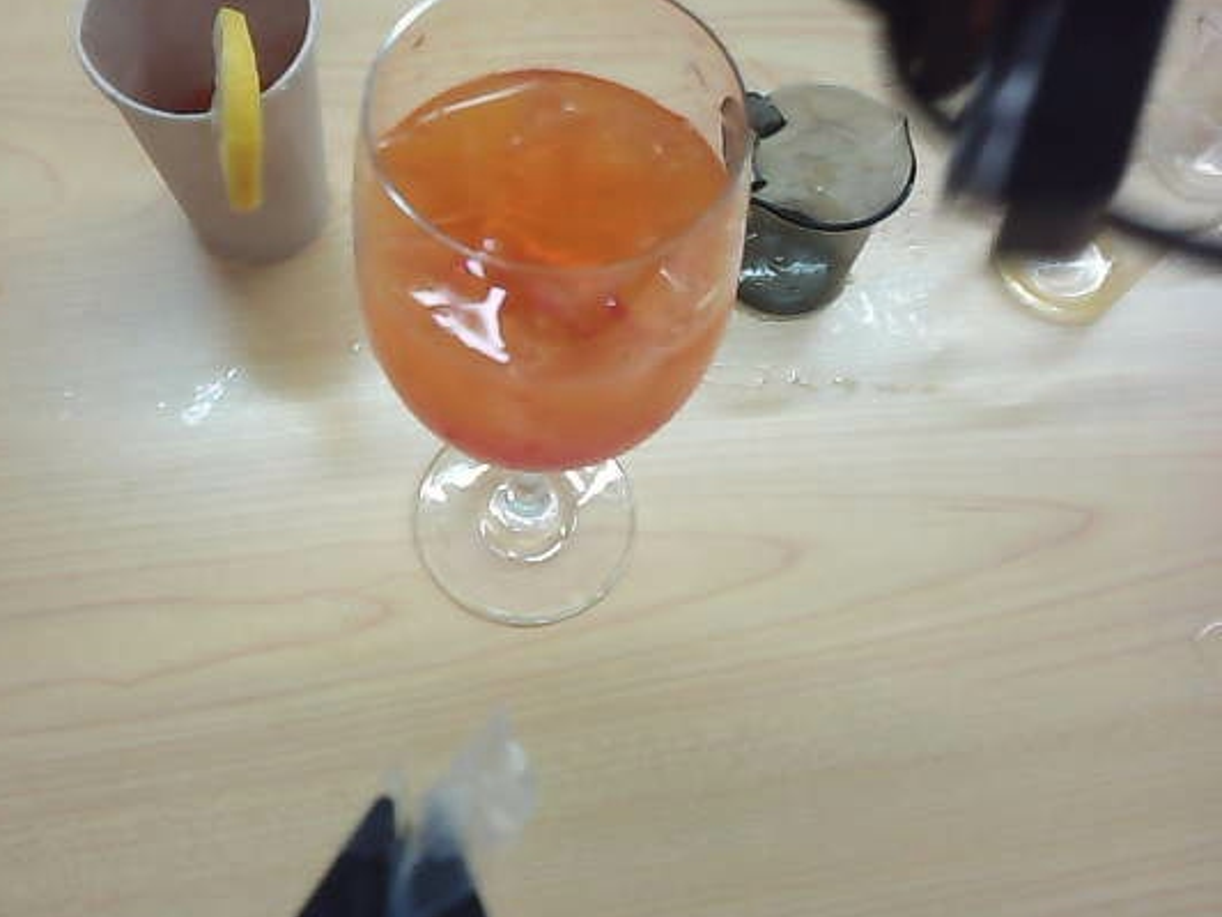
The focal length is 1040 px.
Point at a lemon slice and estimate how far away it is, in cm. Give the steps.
Position in the image: (240, 93)
Edge pixels: (231, 7), (243, 209)
Apparent size = √((243 - 231)² + (209 - 7)²) = 202 px
Real size ≈ 5.3 cm
Distance = focal length × real size / apparent size = 1040 × 5.3 / 202 = 27.3 cm
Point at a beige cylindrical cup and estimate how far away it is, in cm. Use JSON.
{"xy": [152, 5], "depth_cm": 34.1}
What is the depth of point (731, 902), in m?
0.303
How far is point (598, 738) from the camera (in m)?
0.321
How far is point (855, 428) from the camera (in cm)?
36.5
